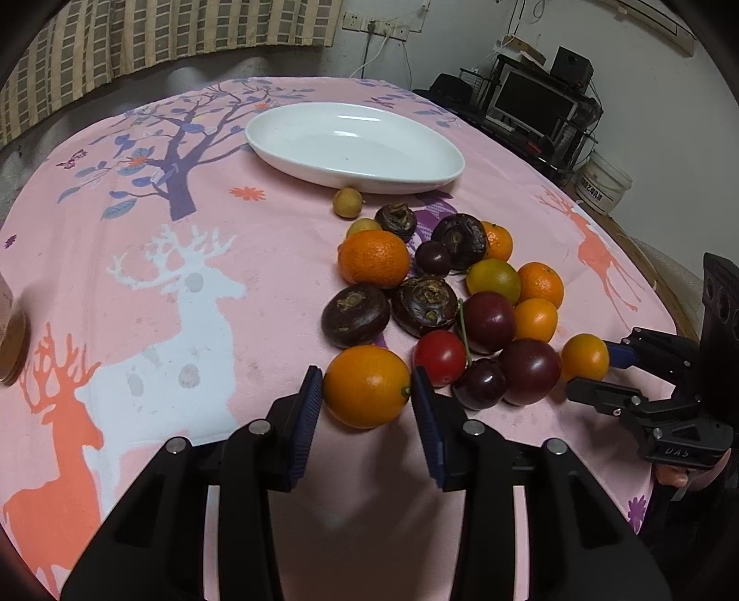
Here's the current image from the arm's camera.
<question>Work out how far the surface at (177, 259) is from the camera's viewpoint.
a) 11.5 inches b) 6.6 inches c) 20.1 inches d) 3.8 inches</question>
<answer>b</answer>
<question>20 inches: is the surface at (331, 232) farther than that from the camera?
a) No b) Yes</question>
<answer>a</answer>
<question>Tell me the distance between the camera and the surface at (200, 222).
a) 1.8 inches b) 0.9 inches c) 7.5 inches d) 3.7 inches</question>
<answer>c</answer>
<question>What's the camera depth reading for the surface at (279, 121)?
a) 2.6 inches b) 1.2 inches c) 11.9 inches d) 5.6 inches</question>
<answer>c</answer>
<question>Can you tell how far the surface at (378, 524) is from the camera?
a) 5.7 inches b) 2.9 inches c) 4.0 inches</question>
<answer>c</answer>
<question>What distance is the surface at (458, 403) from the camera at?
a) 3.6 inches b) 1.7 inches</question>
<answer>a</answer>
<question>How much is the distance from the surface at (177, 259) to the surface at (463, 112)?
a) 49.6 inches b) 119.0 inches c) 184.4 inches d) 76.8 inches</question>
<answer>a</answer>
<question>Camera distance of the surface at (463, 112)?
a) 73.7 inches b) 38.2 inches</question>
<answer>b</answer>
